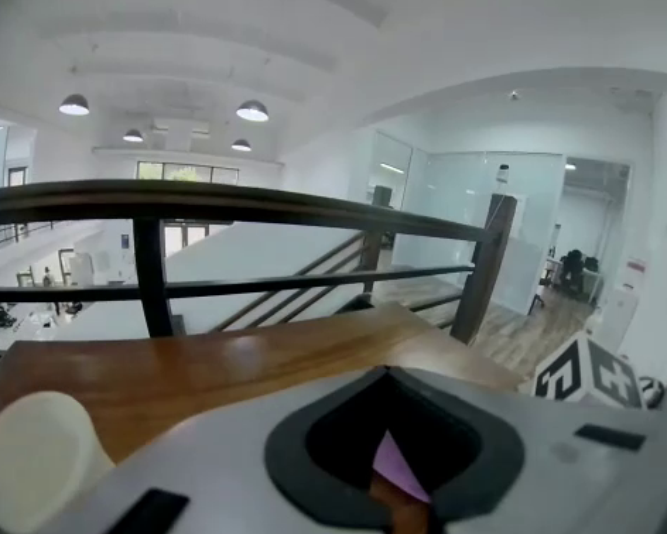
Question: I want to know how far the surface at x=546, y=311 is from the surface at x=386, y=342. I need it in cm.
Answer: 386.8

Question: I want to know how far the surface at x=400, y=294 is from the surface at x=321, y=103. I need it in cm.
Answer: 355.2

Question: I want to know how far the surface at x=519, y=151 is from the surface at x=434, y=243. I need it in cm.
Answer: 202.9

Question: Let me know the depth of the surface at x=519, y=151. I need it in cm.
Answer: 208.9

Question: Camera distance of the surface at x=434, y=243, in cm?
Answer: 341.1

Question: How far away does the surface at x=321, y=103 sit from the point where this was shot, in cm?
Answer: 330.5

